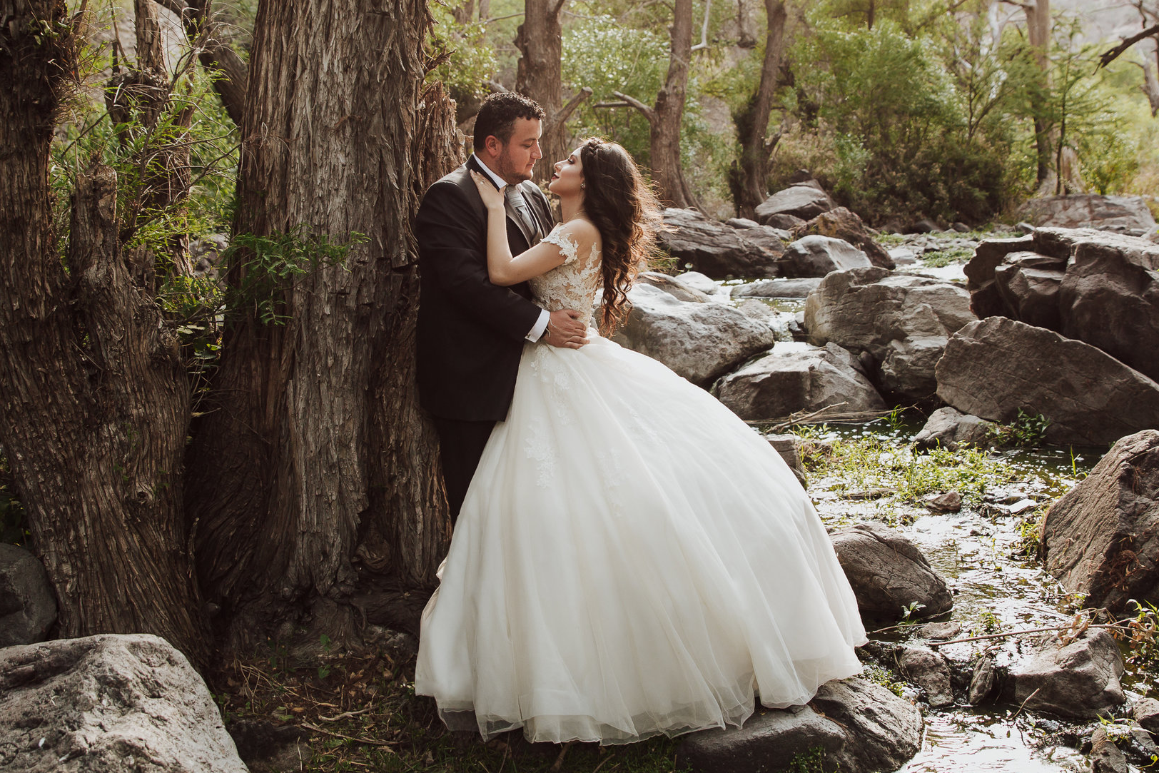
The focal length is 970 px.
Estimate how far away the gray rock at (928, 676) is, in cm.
442.6
